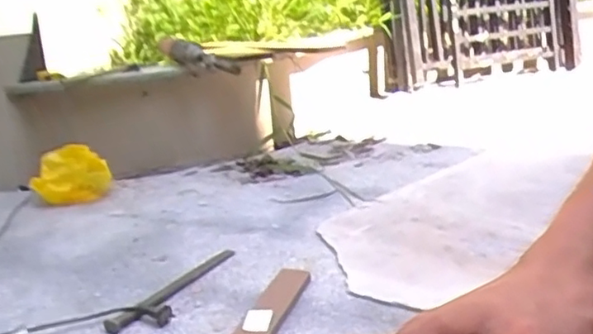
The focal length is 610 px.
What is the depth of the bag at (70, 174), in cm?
170.1
